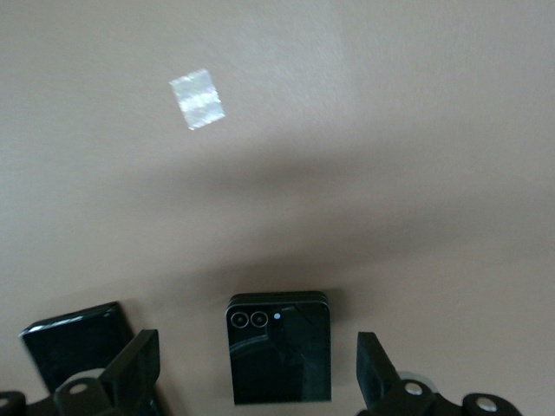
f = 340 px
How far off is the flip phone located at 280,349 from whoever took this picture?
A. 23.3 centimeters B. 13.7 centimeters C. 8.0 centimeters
A

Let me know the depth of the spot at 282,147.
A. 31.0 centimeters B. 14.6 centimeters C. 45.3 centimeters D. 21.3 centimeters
D

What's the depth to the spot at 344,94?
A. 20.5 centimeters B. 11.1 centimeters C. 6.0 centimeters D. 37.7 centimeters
A

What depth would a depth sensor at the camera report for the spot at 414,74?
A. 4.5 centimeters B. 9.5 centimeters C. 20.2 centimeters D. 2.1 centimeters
C

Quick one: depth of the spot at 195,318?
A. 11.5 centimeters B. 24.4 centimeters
B

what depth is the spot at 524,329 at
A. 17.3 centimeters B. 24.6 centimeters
B

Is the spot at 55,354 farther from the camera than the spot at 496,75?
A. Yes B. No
A

